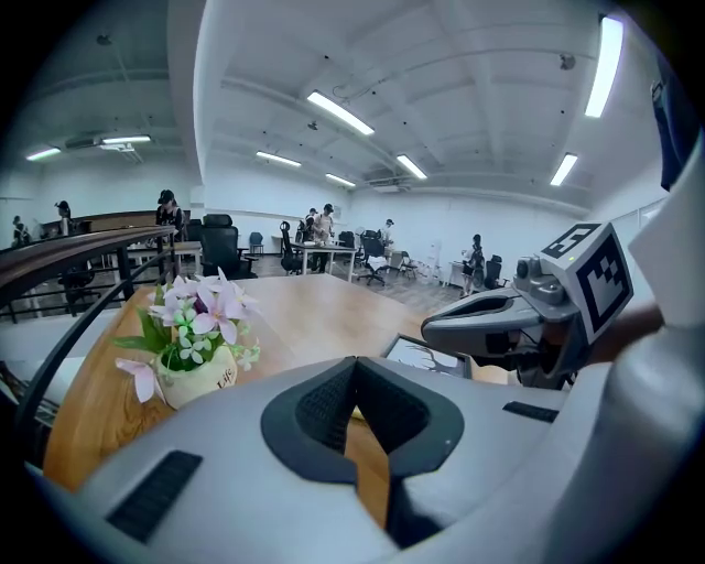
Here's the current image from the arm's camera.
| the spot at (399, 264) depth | 5.47 m |
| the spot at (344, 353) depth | 0.36 m |
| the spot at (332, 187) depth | 6.34 m |
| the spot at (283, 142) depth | 3.62 m |
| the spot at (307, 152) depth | 4.17 m |
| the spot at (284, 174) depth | 4.99 m |
